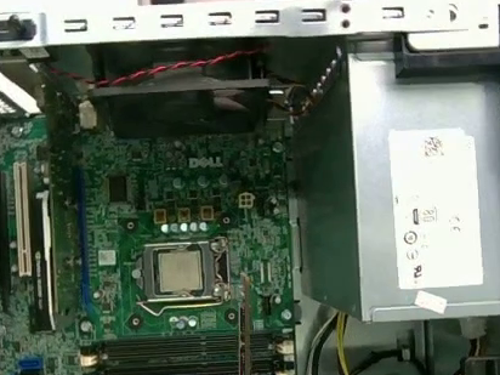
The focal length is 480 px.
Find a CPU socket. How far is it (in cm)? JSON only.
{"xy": [180, 271], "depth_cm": 37.1}
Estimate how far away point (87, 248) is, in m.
0.374
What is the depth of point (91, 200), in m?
0.376
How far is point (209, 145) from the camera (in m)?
0.378
